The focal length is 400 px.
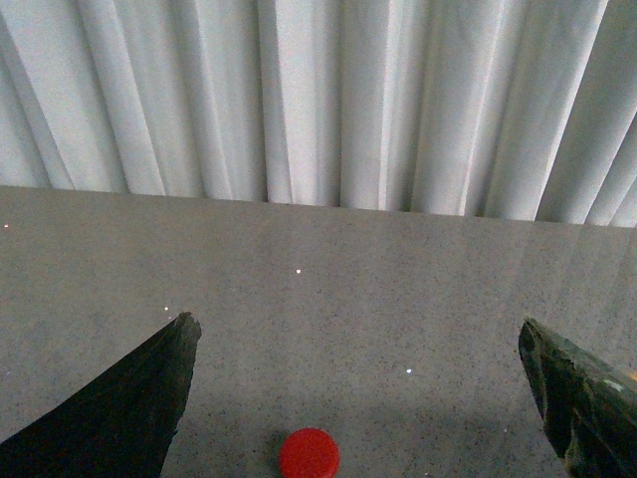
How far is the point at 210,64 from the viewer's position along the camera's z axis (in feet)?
1.939

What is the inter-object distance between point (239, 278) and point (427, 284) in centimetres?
24.8

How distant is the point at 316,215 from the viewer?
698 millimetres

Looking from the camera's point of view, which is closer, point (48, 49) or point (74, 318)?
point (74, 318)

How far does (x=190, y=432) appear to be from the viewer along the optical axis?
1.108 feet

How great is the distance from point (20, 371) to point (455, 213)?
63.6 cm

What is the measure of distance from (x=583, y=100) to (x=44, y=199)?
0.938 m

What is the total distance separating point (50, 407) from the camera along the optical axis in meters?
0.359

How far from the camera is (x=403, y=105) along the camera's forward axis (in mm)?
615

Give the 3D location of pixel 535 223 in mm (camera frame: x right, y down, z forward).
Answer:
(368, -36, 668)

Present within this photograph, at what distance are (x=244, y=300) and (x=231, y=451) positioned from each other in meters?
0.197

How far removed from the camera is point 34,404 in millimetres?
362

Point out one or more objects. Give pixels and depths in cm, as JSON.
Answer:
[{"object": "small round red cap", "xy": [310, 455], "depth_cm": 25.1}]

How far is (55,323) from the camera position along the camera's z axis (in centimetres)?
45.6

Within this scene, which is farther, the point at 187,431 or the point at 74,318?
the point at 74,318

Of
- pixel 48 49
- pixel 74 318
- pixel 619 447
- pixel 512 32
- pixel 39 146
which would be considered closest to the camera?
pixel 619 447

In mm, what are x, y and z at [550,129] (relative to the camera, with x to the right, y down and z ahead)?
(338, -167, 573)

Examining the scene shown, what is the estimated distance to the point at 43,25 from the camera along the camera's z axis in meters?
0.588
